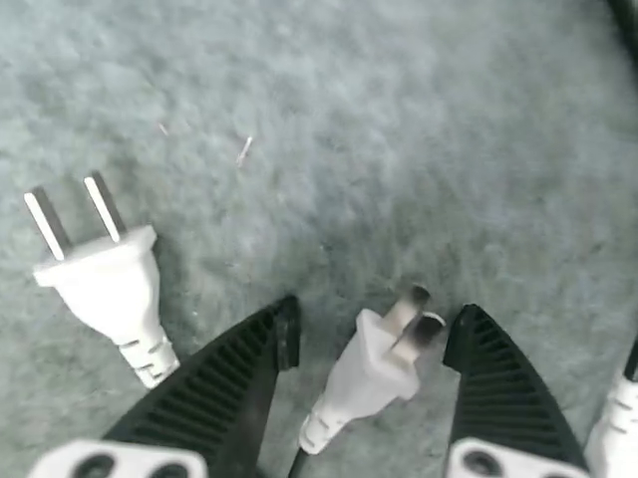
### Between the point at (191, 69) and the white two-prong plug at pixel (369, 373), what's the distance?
About 0.079 metres apart.

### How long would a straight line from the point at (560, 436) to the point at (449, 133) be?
Somewhere around 0.067 metres.

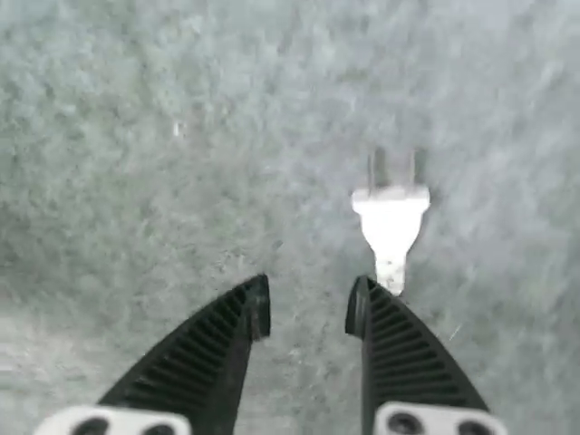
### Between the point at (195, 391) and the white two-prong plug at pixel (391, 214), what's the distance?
About 0.095 metres apart.

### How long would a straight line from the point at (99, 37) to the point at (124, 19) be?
Somewhere around 0.011 metres.

